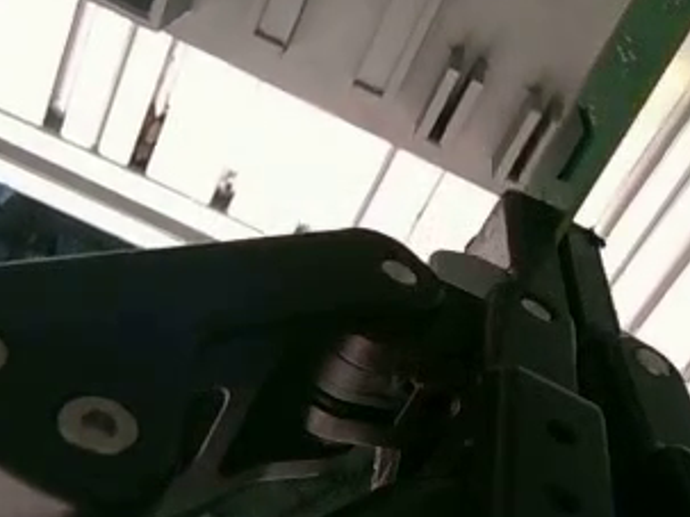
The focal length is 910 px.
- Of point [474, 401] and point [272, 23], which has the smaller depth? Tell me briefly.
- Comparing how far point [474, 401] and point [272, 23] are from the camera, the nearer is point [474, 401].
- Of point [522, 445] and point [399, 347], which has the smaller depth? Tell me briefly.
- Comparing how far point [522, 445] and point [399, 347] are from the camera, the nearer is point [522, 445].
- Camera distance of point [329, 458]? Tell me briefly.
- The distance from the camera to point [329, 458] is 112 millimetres.
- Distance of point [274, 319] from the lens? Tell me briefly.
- From the lens, point [274, 319] is about 100 millimetres away.
